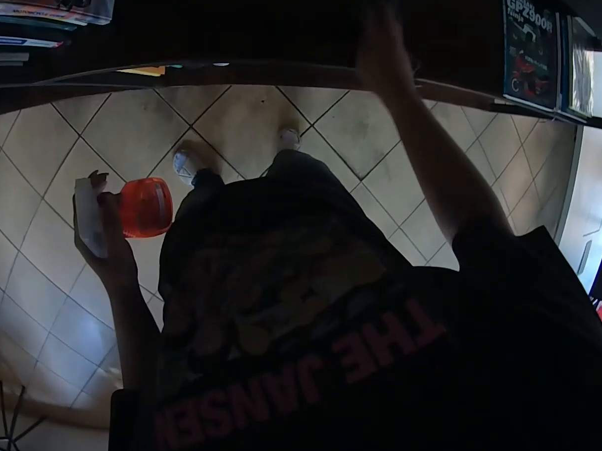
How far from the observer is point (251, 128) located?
1.38 meters

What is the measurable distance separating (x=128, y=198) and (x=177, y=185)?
3.233 ft

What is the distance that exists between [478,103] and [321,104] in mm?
755

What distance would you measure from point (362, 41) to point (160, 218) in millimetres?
420

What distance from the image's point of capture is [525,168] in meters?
2.12

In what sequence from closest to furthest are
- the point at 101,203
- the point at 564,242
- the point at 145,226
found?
1. the point at 101,203
2. the point at 145,226
3. the point at 564,242

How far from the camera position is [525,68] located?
0.51 m

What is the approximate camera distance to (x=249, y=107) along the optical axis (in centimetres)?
135.3

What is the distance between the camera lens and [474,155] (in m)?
1.92

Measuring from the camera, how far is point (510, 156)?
2.01 meters

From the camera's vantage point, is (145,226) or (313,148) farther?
(313,148)

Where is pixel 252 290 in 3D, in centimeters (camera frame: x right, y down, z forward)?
(-4.5, 6.0, 27.7)

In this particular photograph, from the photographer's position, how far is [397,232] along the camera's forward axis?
1.92m

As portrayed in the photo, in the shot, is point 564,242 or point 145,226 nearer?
point 145,226

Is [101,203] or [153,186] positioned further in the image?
[153,186]

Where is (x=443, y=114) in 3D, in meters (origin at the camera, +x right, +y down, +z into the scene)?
(0.910, -0.708, 1.706)

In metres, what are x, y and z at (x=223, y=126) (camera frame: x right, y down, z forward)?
(-0.379, -0.470, 1.387)

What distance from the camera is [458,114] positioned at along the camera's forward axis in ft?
5.63

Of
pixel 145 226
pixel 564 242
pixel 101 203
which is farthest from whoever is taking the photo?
pixel 564 242

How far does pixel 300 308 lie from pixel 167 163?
1.27 meters

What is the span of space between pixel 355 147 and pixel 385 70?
47.60 inches

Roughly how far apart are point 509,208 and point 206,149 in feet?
7.97

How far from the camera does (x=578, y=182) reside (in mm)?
1197
